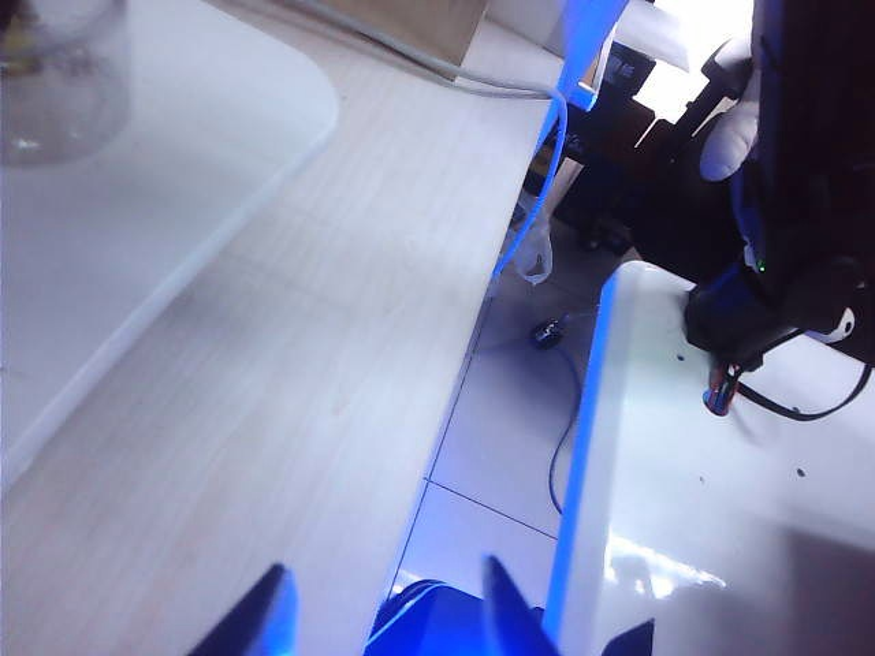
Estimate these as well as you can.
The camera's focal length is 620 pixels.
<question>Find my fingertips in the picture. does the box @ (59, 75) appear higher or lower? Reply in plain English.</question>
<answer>In the picture, the box @ (59, 75) appears higher than the fingertips.</answer>
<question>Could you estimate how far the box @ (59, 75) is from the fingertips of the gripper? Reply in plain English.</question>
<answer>The distance from the fingertips to the box @ (59, 75) is 32.5 cm.</answer>
